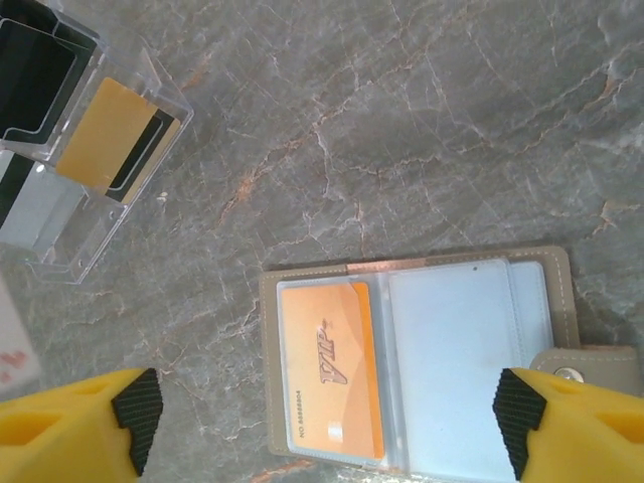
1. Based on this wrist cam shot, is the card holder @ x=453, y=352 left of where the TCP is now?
Nope.
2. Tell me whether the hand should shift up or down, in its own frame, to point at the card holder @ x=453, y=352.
down
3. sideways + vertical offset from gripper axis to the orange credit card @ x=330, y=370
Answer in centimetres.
0.2 to the right, then 8.0 down
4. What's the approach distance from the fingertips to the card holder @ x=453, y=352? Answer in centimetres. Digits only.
6.7
